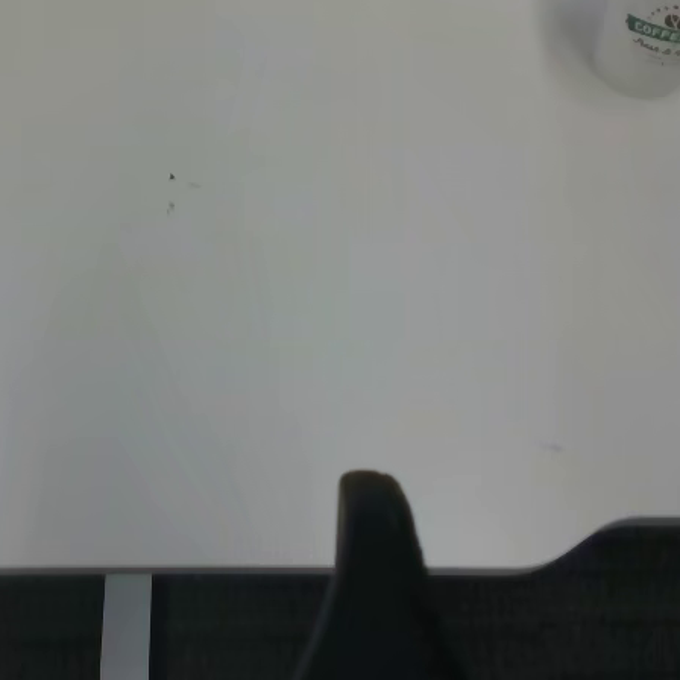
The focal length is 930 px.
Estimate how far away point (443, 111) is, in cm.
61.3
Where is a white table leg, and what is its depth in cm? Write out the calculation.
Position in the image: (126, 630)
Opposite edges: (102, 626), (149, 628)
Size in pixels = √((149 − 102)² + (628 − 626)²) = 47 px
True size ≈ 6.2 cm
Depth = focal length × true size ÷ size in pixels = 930 × 6.2 ÷ 47 = 122.7 cm
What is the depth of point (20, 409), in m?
0.530
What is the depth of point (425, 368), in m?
0.535
